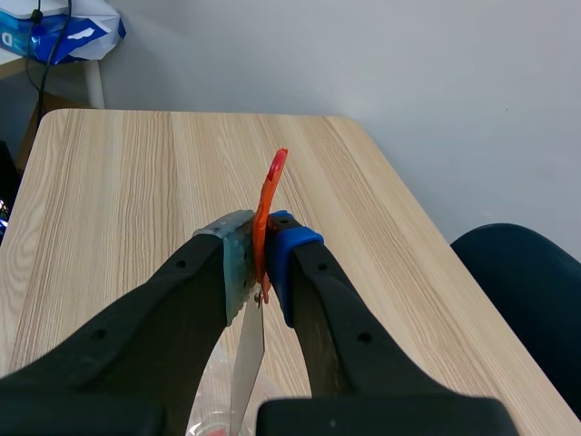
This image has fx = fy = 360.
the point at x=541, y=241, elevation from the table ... 2.8 inches
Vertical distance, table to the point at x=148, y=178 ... 0.0 inches
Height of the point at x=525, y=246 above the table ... 2.3 inches
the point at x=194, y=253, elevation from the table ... 11.6 inches
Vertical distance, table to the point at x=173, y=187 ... 0.0 inches
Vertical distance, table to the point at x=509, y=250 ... 1.7 inches
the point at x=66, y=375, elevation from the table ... 12.2 inches
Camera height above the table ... 14.6 inches
